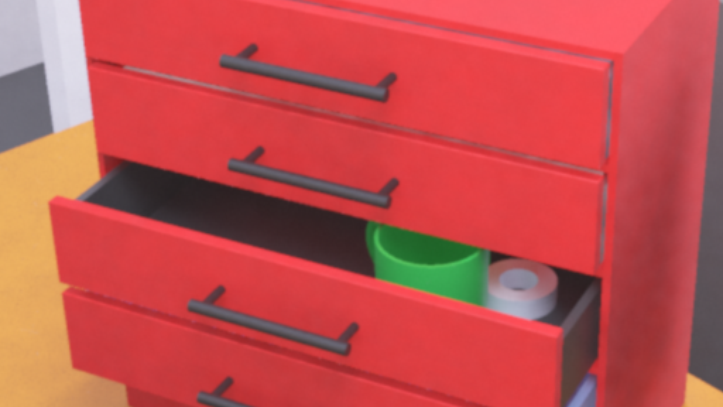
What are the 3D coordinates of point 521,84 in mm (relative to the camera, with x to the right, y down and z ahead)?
(115, -85, 1232)

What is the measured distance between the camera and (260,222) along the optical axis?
1532 millimetres

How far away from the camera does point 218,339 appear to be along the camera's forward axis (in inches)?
55.19

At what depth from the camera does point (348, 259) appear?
147.6 centimetres

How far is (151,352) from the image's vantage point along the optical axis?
144.7 cm

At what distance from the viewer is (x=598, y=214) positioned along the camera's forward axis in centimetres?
125.7

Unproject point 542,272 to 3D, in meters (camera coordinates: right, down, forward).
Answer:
(0.149, 0.056, 1.415)

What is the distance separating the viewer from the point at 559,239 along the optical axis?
4.201 ft

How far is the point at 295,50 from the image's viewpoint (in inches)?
51.76

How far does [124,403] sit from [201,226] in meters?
0.21

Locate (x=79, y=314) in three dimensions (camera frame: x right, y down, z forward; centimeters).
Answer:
(-24.0, 9.4, 146.8)

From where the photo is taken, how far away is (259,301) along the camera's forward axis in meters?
1.36

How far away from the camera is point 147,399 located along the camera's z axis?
5.209ft
